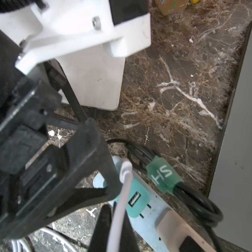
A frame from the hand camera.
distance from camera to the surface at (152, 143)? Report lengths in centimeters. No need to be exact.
~22 cm
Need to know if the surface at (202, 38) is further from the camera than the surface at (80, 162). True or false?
true
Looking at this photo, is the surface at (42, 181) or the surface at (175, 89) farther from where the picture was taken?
the surface at (175, 89)
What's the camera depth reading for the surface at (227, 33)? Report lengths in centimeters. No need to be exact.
~26 cm
